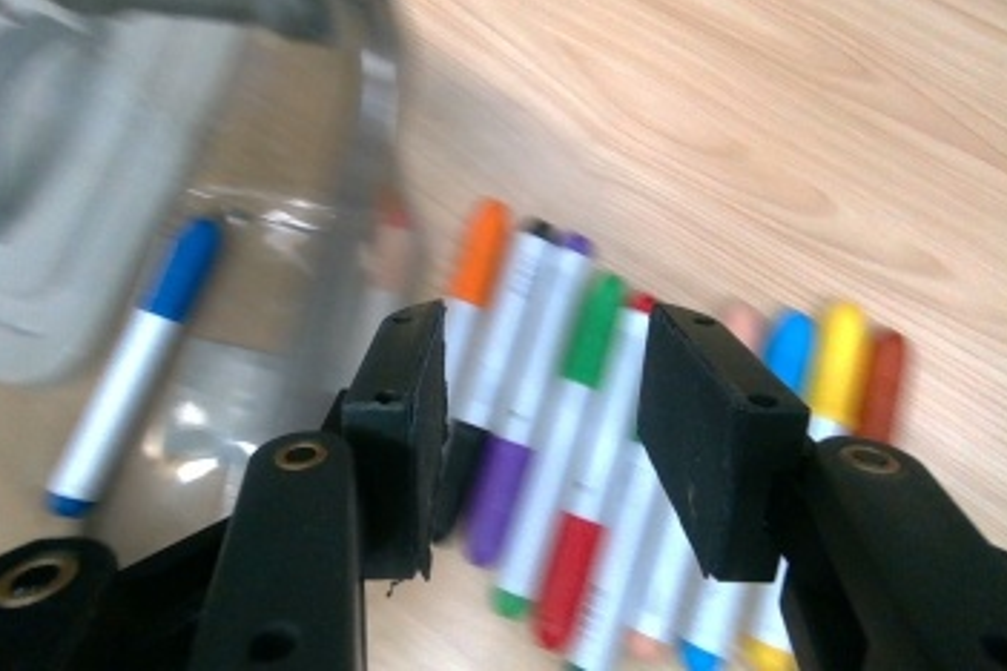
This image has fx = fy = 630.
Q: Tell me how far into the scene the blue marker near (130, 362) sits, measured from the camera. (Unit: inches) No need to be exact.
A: It's 10in away.
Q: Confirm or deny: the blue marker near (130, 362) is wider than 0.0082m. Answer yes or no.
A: yes
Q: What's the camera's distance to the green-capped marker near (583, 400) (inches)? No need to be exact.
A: Approximately 9in.
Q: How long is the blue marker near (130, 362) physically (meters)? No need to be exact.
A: I'd put the blue marker near (130, 362) at 0.14m.
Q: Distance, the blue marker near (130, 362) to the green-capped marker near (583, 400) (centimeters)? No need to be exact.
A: Estimated: 19cm.
